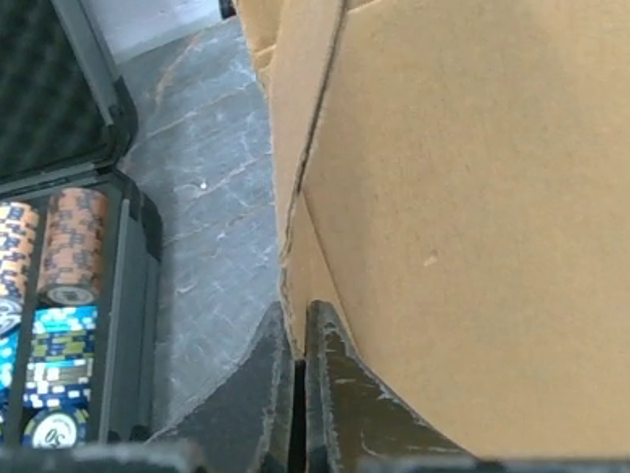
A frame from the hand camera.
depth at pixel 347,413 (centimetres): 8.8
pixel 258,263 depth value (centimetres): 45.4
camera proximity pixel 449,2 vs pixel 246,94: pixel 449,2
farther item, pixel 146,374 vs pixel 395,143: pixel 146,374
